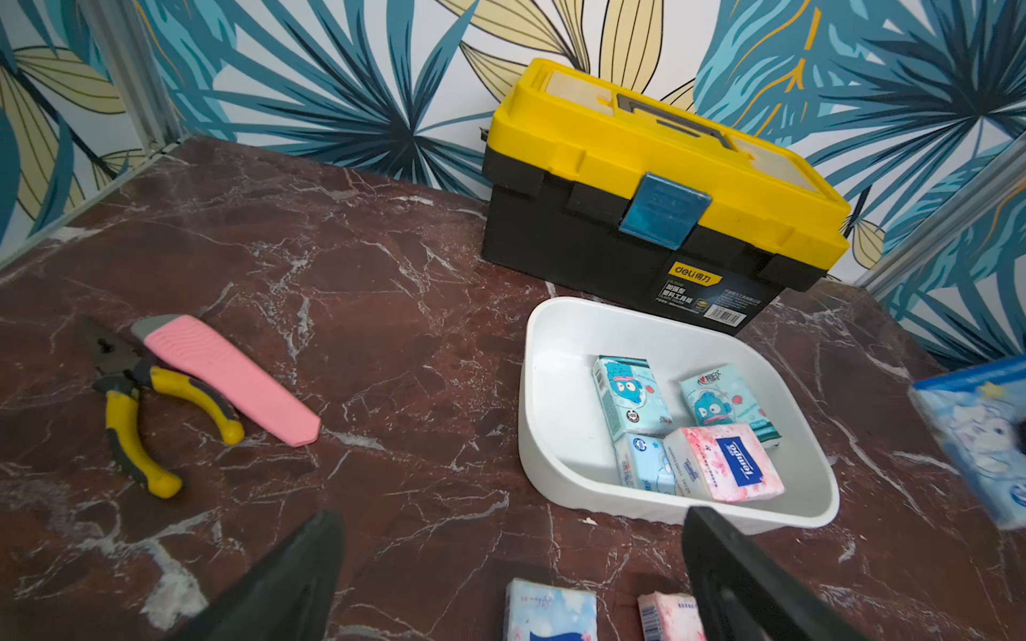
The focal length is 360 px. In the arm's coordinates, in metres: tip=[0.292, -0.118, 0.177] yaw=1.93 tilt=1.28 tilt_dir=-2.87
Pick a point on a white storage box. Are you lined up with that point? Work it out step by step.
White storage box: at (575, 328)
Going straight down, the gripper lands at: (427, 625)
Offset right in the picture ≈ 0.100 m
Offset up in the picture ≈ 0.208 m
Picture right, in the arm's axes = (cos(yaw), sin(yaw)) = (cos(1.93), sin(1.93)) = (-0.352, 0.936)
Picture up, in the arm's axes = (-sin(yaw), cos(yaw)) = (-0.936, -0.352)
Move = offset right · picture right + offset up · picture up = 0.100 · (-0.352, 0.936) + 0.208 · (-0.936, -0.352) = (-0.230, 0.020) m
Target = tip + move = (0.292, -0.118) + (-0.230, 0.020) = (0.062, -0.098) m
Distance to move = √((-0.230)² + 0.020²) = 0.231 m
Lined up (within 0.02 m)? 0.231 ≥ 0.02, so no
